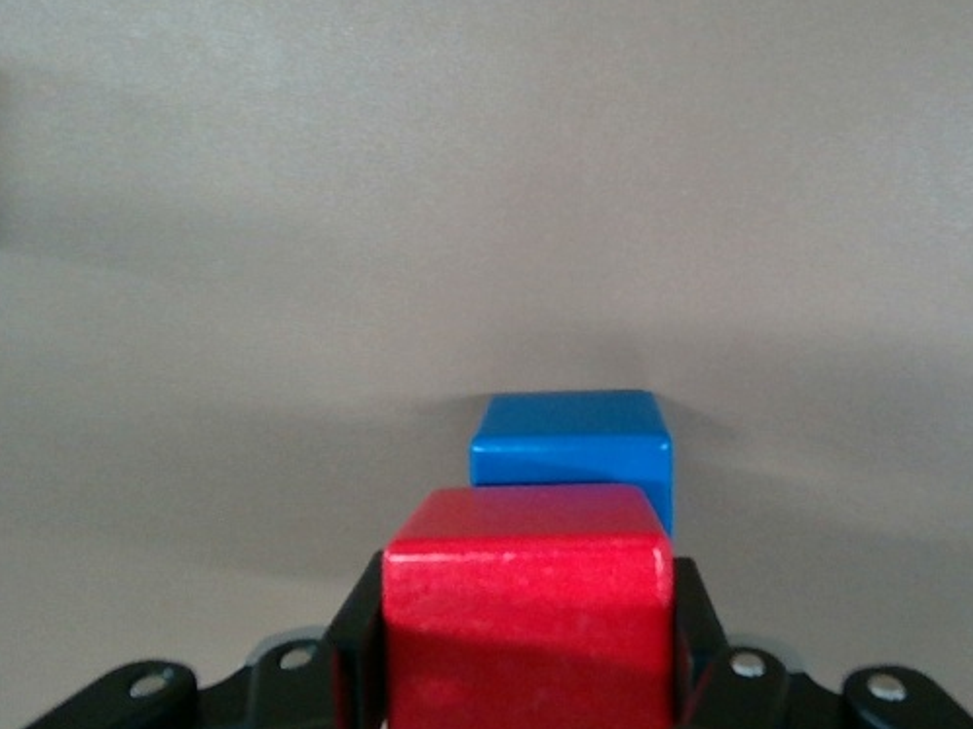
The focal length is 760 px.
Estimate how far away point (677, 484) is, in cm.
23.5
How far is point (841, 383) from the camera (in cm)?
23.1
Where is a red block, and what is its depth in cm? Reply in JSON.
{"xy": [529, 632], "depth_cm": 13.6}
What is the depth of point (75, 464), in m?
0.23
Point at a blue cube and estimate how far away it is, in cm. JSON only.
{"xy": [574, 447], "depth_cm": 18.4}
